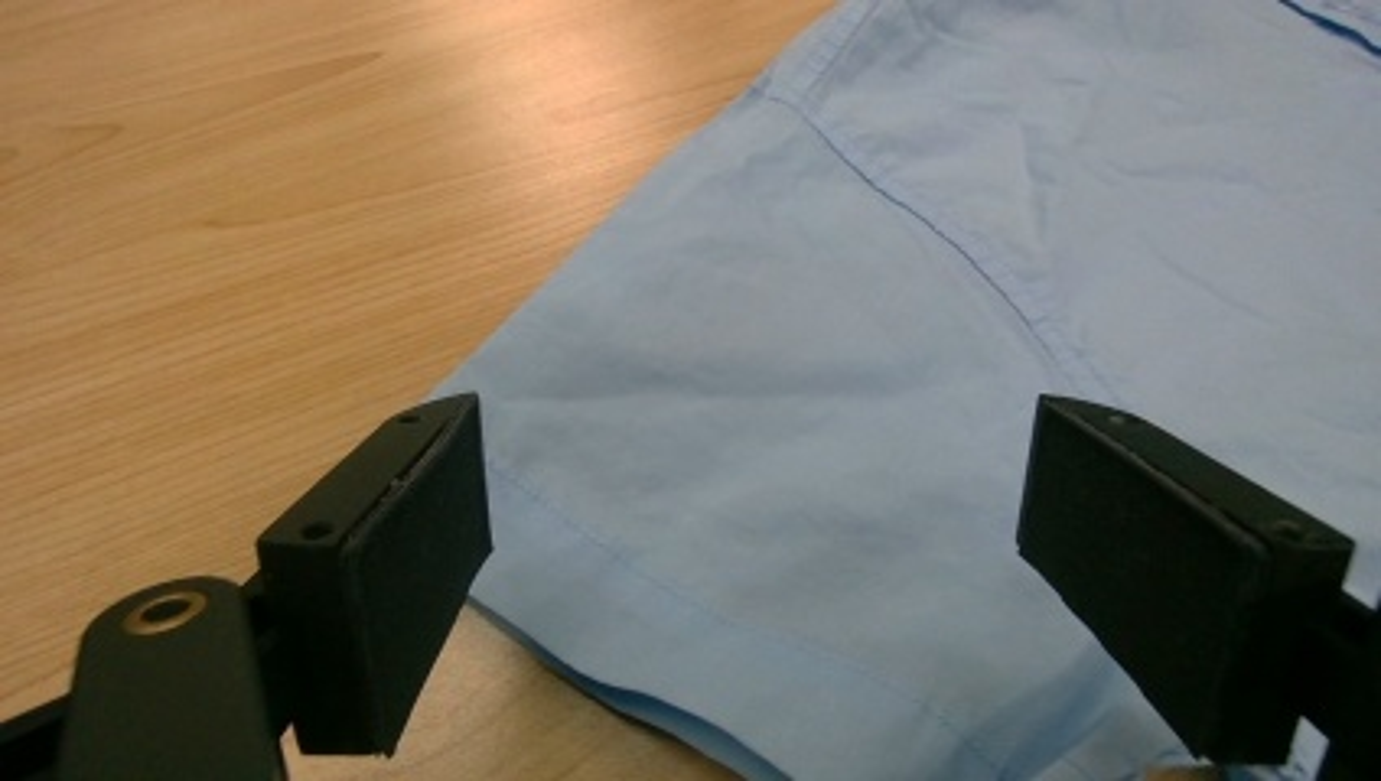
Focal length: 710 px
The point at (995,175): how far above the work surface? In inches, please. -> Its height is 0.0 inches.
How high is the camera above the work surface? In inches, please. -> The camera is at 5.0 inches.
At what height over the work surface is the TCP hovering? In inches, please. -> The tips are 1.0 inches up.
